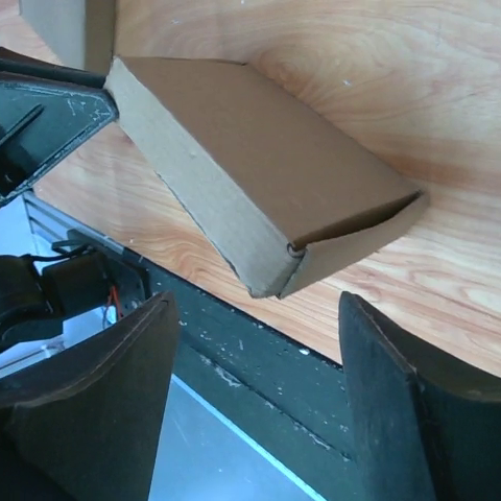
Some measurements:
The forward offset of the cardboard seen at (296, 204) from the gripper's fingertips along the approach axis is 3.2 cm.
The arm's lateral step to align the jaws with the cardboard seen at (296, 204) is 2.0 cm to the right.
